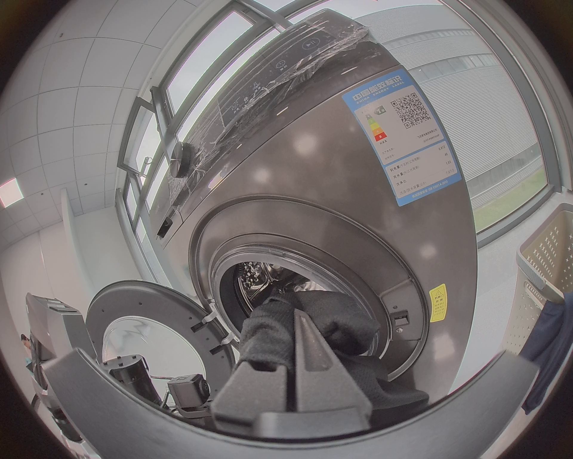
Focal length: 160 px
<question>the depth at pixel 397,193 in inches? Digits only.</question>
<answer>4.5</answer>
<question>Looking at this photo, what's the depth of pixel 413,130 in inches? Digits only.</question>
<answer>3.6</answer>
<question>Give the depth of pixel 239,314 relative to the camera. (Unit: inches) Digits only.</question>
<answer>13.7</answer>
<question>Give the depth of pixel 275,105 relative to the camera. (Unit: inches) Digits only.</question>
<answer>5.1</answer>
